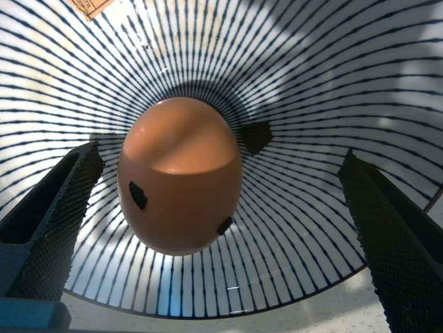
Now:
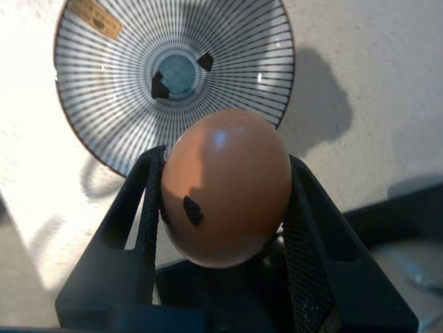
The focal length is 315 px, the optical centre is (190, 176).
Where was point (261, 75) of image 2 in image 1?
hidden
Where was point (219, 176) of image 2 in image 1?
moved
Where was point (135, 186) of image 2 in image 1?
on the gripper
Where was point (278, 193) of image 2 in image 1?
on the gripper
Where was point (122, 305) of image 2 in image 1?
on the gripper
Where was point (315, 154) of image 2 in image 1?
hidden
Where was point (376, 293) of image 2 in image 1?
on the gripper
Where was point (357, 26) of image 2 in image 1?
out of view
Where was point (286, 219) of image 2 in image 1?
on the gripper
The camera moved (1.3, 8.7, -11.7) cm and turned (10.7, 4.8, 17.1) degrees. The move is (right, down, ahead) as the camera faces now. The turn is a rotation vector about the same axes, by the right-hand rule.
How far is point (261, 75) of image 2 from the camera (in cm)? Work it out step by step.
Match in image 1: hidden, so can't triangulate
Depth ≈ 24.9 cm
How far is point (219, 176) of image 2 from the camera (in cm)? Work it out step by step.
Match in image 1: it moved, so can't triangulate
Depth ≈ 8.5 cm
